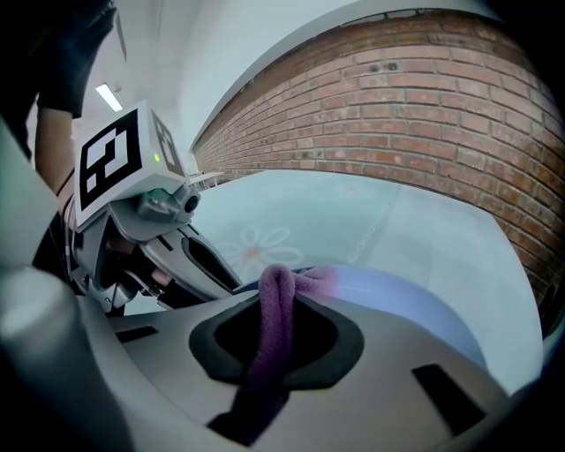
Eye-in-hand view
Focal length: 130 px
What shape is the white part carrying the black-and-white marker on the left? A cube
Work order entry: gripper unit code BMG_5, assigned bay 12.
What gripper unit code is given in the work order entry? The gripper unit code is BMG_5.
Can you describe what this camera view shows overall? A wide-angle view from a gripper looks across a pale table with a faint flower pattern, with a brick wall behind it. On the left is another device with a black-and-white square marker on a white cube, and part of a person's arm is visible near it. Something soft and purple is at the gripper in front, near a bluish-purple rounded item on the table.
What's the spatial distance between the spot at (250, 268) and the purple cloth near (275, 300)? 4.2 inches
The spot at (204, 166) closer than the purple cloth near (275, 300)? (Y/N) N
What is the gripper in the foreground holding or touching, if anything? It is holding a piece of purple cloth.
